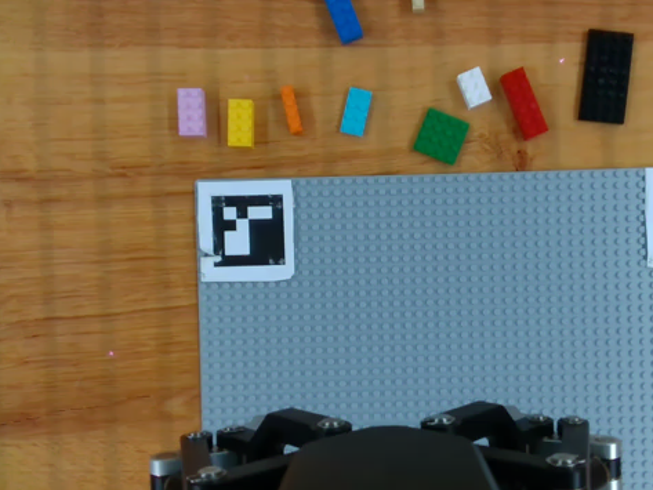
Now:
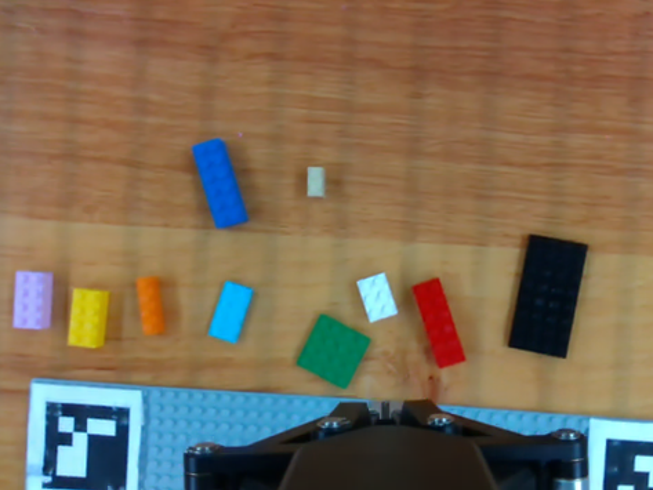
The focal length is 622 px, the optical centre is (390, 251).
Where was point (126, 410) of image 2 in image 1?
[279, 197]
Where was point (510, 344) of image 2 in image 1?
[579, 118]
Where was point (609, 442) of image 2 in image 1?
out of view
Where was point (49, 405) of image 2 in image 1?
[214, 198]
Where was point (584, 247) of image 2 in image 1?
[631, 36]
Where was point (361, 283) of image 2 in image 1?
[461, 77]
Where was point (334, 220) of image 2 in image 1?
[432, 31]
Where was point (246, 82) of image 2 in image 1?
out of view
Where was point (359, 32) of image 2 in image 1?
out of view
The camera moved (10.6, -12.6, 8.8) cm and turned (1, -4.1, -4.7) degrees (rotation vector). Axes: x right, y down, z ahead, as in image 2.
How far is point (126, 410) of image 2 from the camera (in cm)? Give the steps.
In image 1: (279, 197)
Lens distortion: small
Without the rotation = (279, 197) rotated by (-1, 4.1, 4.7) degrees = (329, 201)
Disparity in y = 201 − 410 = -209 px
Pixels from centre = 201 − 251 = -50 px
Depth = (focal length × move down − pixels from centre × move ahead) ÷ disparity = (622 × (-12.6) − (-50) × 8.8) ÷ (-209) = (-7837.2 − (-440)) ÷ (-209) = -7397.2 ÷ (-209) = 35.4 cm
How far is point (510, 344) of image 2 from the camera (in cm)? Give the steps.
In image 1: (579, 118)
Lens distortion: small
Without the rotation = (579, 118) rotated by (-1, 4.1, 4.7) degrees = (638, 144)
Disparity in y = 144 − 344 = -200 px
Pixels from centre = 144 − 251 = -107 px
Depth = (focal length × move down − pixels from centre × move ahead) ÷ disparity = (622 × (-12.6) − (-107) × 8.8) ÷ (-200) = (-7837.2 − (-941.6)) ÷ (-200) = -6895.6 ÷ (-200) = 34.5 cm
